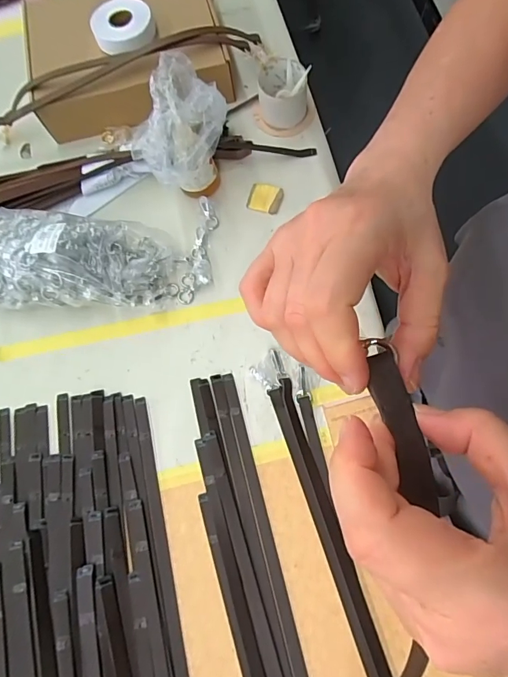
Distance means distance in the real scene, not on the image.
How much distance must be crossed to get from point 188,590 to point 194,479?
0.420 ft

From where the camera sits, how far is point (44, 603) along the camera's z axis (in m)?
0.54

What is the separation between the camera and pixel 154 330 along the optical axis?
0.64m

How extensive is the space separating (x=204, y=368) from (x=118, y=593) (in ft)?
0.95

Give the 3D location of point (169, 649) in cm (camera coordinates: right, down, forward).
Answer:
(-9.8, 36.5, 52.4)

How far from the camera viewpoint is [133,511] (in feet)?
1.85

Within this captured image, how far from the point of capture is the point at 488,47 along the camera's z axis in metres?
0.26

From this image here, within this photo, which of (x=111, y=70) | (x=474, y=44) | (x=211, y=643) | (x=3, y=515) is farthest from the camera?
(x=111, y=70)

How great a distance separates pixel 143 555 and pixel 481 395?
476mm

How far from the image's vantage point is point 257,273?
0.23 metres

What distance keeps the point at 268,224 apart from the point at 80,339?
33.5cm

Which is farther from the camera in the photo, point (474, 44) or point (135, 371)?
point (135, 371)

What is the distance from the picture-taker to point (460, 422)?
17.3 cm

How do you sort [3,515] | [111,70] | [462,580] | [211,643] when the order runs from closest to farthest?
1. [462,580]
2. [211,643]
3. [3,515]
4. [111,70]

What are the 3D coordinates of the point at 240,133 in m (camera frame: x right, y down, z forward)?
(-0.022, -0.355, 0.724)

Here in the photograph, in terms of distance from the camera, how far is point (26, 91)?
0.68 m

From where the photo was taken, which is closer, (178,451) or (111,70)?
(178,451)

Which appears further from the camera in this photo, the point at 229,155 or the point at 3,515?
the point at 229,155

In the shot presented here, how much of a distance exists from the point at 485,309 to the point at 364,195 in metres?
0.10

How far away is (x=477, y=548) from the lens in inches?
5.26

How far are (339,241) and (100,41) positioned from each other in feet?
2.37

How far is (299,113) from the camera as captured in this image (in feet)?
2.29

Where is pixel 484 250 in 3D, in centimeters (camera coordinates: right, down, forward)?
(13.5, -5.2, 24.0)
